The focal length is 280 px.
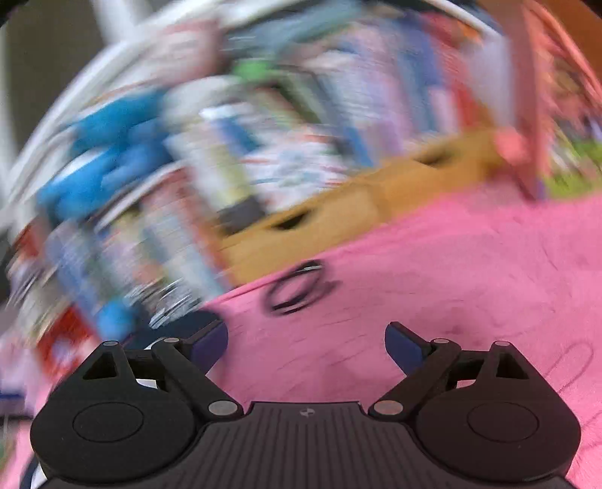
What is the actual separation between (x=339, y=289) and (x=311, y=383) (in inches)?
4.84

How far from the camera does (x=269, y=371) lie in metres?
0.23

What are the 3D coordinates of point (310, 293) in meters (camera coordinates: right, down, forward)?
(0.004, 0.040, 0.325)

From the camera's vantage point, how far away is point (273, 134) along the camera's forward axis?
0.45 meters

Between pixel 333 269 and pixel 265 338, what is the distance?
0.390 ft

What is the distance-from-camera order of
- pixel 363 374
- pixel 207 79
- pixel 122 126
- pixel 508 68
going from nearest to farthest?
1. pixel 363 374
2. pixel 508 68
3. pixel 122 126
4. pixel 207 79

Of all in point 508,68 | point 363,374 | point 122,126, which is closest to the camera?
point 363,374

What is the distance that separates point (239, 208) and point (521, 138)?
16.54 inches

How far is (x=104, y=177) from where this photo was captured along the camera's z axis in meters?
0.42

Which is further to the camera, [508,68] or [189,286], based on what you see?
[189,286]

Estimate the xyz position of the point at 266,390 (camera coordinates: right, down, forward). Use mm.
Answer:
(-34, 108, 213)

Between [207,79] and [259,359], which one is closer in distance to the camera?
[259,359]

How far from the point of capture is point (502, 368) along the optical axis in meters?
0.07

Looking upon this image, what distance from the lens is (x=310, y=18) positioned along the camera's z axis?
15.38 inches

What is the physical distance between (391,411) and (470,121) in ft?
1.57

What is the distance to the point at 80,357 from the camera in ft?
1.53

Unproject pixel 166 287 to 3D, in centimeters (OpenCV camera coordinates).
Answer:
(-26.4, 5.6, 48.6)

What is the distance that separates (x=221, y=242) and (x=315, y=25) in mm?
431

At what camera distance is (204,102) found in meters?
0.44

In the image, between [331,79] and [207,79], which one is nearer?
[331,79]

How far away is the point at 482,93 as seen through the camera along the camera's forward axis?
0.32m

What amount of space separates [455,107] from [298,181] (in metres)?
0.29

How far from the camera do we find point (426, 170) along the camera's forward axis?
1.330 feet
